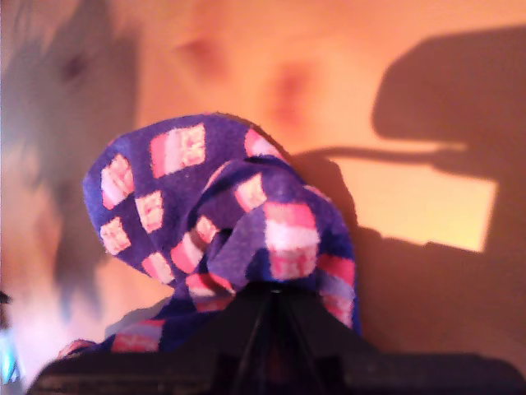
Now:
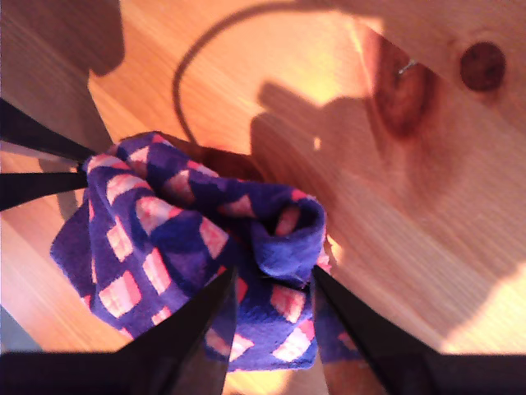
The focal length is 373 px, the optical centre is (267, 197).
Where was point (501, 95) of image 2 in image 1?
out of view
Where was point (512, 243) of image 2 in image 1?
out of view
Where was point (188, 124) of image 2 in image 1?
hidden
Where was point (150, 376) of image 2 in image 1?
on the gripper
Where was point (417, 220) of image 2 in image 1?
out of view
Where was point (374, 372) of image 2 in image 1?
on the gripper
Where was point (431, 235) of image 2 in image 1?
out of view
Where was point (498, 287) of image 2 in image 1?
out of view
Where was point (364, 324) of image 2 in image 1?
on the gripper
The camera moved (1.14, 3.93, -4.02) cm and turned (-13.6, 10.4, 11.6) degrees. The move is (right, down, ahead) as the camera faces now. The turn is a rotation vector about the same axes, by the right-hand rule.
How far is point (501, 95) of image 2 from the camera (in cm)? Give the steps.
In image 1: out of view, so can't triangulate
Estimated depth: about 12.4 cm
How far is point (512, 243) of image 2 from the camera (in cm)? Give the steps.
In image 1: out of view, so can't triangulate
Estimated depth: about 13.5 cm
